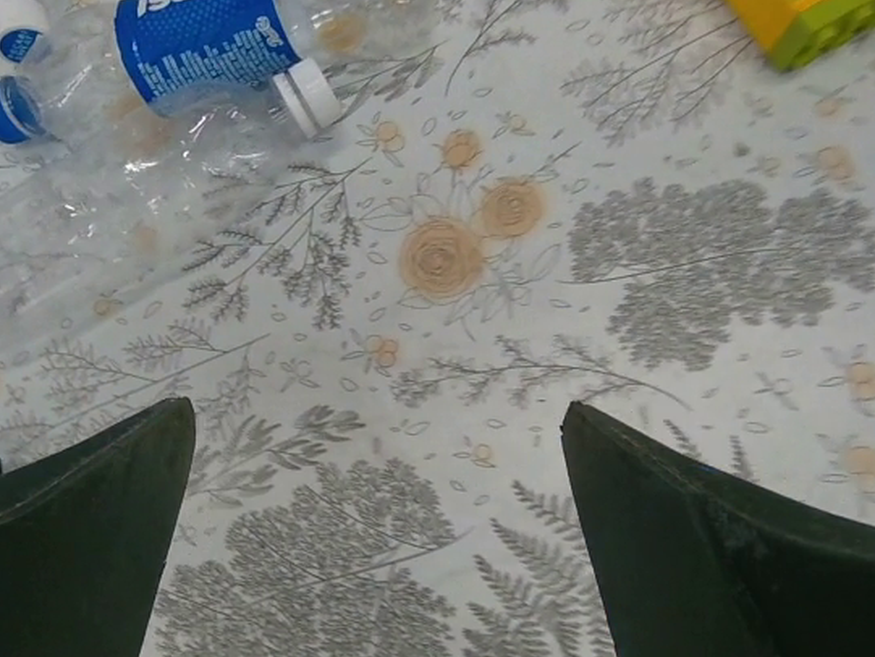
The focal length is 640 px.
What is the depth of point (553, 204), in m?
0.298
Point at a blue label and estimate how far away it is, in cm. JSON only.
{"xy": [206, 28], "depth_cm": 27.7}
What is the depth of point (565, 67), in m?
0.306
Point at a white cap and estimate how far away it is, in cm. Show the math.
Position in the image: (306, 93)
Edges: (291, 66), (326, 126)
Apparent size = √((326 − 291)² + (126 − 66)²) = 69 px
Physical size ≈ 3.0 cm
Depth = focal length × physical size / apparent size = 640 × 3.0 / 69 = 27.8 cm
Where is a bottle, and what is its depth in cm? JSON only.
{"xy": [94, 228], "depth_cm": 34.0}
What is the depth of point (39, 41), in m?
0.322
